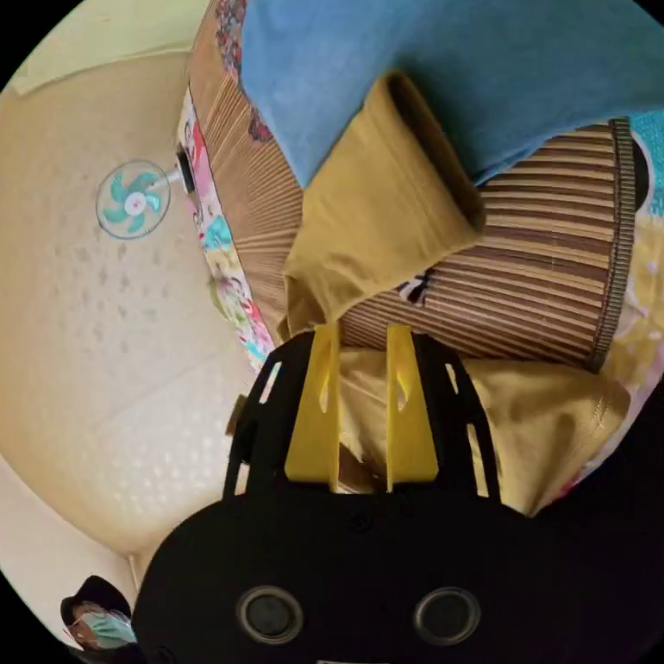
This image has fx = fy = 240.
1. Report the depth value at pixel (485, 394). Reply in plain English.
The camera is 17.1 centimetres from pixel (485, 394).
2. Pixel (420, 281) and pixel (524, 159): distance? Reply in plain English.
Around 12.9 centimetres.
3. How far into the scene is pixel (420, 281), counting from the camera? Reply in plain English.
Depth: 20.2 centimetres.
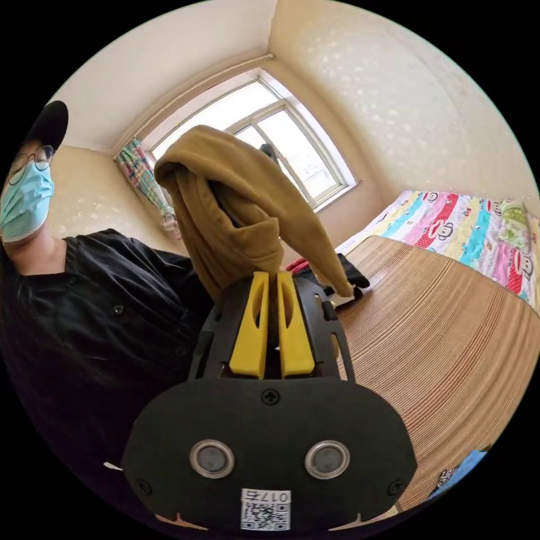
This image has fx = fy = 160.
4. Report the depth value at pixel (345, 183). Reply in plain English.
The camera is 175.9 centimetres from pixel (345, 183).
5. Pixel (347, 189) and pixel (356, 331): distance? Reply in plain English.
Around 174.0 centimetres.
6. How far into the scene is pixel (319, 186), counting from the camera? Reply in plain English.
Depth: 185.6 centimetres.
